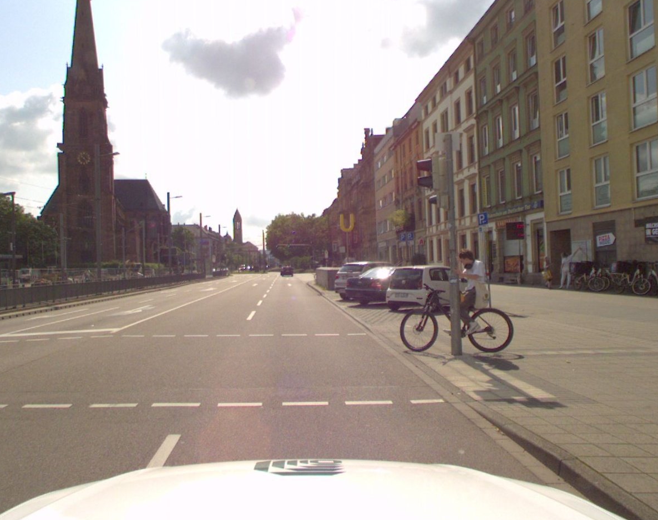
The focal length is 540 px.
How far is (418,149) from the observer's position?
53.8 meters

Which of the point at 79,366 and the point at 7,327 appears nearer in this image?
the point at 79,366

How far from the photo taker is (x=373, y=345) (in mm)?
10036

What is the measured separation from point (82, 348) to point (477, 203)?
33145 mm

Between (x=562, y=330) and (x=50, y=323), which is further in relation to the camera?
(x=50, y=323)

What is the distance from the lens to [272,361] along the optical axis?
831 cm

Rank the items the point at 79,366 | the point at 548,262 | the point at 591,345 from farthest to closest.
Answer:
the point at 548,262 > the point at 591,345 > the point at 79,366

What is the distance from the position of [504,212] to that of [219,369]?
30.0 meters

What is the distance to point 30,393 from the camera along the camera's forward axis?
6.20 m

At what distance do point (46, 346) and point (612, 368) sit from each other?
979 centimetres

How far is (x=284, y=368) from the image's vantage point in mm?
7679

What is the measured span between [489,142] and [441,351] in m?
29.7

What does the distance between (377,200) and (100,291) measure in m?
52.6

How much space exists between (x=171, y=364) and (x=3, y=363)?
9.14ft

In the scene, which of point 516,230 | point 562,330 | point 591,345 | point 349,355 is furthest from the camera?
point 516,230

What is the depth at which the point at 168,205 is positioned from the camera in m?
50.7

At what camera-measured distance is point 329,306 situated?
2019 cm

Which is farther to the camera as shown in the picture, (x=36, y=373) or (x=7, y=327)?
(x=7, y=327)

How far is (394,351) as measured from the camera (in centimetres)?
937

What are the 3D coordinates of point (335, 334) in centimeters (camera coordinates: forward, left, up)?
(1174, -7, -159)

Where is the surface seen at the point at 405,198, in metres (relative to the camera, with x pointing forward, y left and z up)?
(59.35, -7.96, 6.56)

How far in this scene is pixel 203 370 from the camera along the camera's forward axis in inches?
295

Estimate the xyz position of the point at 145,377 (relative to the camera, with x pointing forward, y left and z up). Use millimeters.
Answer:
(7048, 2492, -1553)
